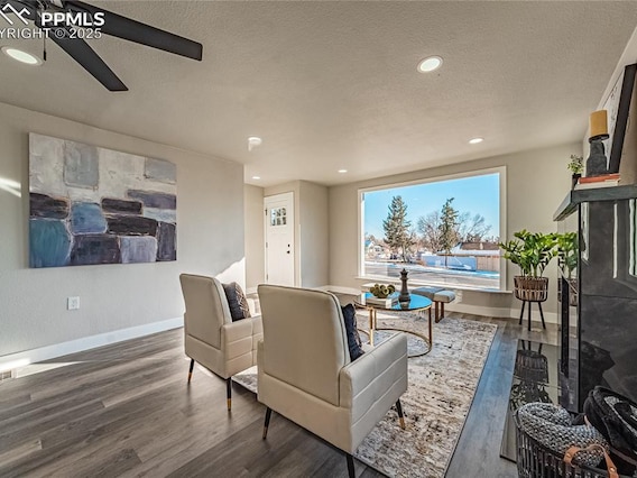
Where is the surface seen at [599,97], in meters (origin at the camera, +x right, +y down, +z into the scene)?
(2.45, -1.23, 2.40)

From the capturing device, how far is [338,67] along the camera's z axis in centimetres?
204

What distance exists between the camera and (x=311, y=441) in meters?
1.65

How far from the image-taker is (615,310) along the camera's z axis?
4.24ft

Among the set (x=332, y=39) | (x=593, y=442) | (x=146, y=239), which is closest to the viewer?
(x=593, y=442)

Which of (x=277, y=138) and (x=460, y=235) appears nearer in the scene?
(x=277, y=138)

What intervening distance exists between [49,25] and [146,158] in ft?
7.58

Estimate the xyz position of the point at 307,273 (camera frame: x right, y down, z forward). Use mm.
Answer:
(-219, 736, 6004)

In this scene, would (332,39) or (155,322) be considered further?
(155,322)

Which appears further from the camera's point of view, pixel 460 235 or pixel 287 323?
pixel 460 235

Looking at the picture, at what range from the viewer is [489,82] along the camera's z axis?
2.22 metres

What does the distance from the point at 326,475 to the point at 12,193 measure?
363 cm

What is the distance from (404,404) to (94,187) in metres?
3.75

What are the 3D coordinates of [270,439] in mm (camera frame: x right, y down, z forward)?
(-281, 1191, 1671)

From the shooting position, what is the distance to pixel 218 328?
2.02 m

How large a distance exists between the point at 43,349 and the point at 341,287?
4.75m

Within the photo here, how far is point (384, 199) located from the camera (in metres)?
5.69

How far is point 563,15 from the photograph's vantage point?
61.5 inches

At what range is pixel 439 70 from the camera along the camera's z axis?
2.07 meters

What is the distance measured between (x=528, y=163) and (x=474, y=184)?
749 millimetres

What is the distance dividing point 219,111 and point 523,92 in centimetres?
276

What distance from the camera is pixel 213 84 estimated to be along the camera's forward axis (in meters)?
2.29

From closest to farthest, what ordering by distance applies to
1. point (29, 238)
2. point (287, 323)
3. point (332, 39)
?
point (287, 323)
point (332, 39)
point (29, 238)
